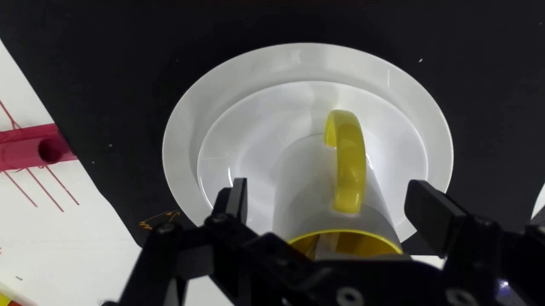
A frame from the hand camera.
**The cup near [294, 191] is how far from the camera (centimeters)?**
19 centimeters

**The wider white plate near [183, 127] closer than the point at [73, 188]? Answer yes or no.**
yes

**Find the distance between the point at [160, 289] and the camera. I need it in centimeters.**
8 centimeters

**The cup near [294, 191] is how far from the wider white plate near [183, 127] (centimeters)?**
10 centimeters

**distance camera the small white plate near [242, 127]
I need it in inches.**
9 inches

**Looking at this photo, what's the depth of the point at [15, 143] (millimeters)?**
281 millimeters

